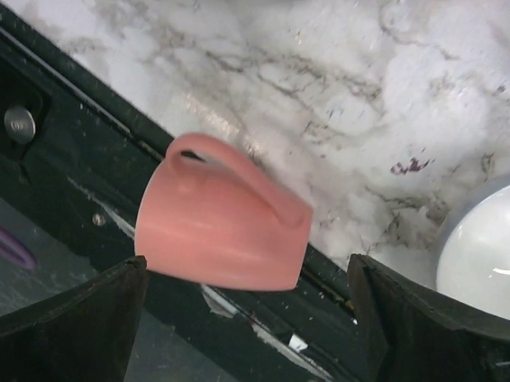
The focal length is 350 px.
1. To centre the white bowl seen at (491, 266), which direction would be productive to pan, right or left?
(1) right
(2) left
1
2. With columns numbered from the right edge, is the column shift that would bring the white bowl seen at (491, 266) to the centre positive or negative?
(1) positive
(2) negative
1
